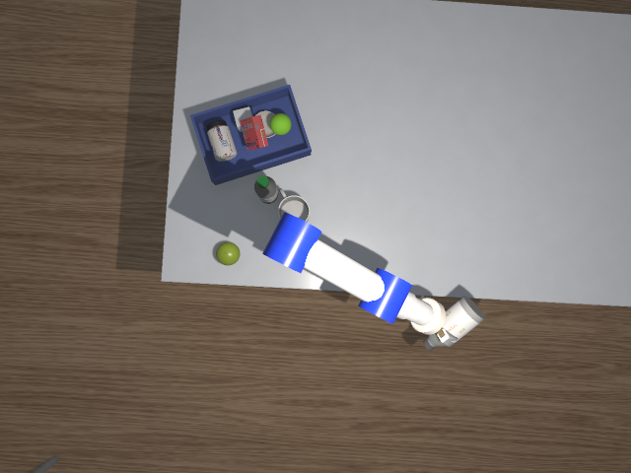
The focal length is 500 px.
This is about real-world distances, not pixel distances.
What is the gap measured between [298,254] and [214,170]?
2.290ft

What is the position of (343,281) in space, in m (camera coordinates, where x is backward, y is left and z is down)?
(-0.961, -0.053, 0.085)

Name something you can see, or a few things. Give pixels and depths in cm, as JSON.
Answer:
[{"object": "mug", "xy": [294, 206], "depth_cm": 151.0}, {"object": "bottle", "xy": [456, 322], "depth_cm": 115.2}, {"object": "jar", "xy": [221, 141], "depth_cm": 144.8}]

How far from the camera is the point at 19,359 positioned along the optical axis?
81.06 inches

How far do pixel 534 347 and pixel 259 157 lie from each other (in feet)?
4.73

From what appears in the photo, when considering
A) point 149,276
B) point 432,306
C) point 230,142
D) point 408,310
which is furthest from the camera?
point 149,276

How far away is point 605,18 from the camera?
5.177ft

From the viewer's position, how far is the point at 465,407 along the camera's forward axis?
2.11m

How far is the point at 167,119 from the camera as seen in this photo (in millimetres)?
2131

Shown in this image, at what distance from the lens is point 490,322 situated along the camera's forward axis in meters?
2.13

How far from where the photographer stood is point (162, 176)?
211.8cm

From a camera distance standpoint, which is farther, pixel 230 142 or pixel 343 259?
pixel 230 142

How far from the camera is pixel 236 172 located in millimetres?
1438

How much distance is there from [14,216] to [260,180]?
1371 mm

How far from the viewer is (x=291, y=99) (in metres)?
1.47

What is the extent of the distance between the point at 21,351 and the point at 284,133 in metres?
1.48

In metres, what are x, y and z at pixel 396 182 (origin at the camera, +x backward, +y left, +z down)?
(-1.528, -0.246, -0.163)

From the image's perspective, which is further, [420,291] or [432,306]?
[420,291]
